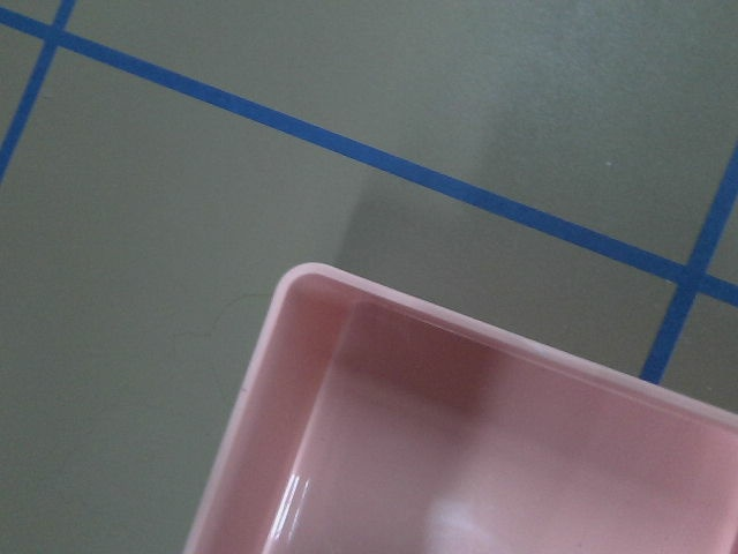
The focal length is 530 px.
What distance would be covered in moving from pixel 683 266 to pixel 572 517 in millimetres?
142

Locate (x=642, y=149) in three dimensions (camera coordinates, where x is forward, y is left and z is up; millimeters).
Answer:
(282, -144, 67)

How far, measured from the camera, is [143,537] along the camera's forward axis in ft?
1.029

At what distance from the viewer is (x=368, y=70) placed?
30.7 centimetres

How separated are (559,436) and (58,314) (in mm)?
302

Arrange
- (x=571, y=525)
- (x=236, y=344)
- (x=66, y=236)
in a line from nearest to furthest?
(x=571, y=525)
(x=236, y=344)
(x=66, y=236)

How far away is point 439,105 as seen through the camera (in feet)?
0.984

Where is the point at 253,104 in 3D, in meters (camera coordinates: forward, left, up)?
(0.316, 0.070, 0.101)

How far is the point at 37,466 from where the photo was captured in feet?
1.072

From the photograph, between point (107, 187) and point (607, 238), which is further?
point (107, 187)

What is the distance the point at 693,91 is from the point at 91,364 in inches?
14.74

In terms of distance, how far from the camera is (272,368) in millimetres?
214

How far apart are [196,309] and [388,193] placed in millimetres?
132

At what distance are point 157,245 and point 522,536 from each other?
26.3cm

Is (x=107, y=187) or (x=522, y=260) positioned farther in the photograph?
(x=107, y=187)

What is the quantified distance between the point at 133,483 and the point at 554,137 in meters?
0.313

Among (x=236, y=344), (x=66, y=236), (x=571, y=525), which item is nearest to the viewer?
(x=571, y=525)

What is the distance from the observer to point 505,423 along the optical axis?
0.282m

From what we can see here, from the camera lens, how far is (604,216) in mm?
284

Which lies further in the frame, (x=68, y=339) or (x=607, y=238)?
(x=68, y=339)

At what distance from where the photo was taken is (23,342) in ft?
1.090

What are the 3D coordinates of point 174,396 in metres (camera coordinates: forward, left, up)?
(0.315, 0.116, -0.072)

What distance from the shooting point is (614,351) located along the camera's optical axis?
0.279m
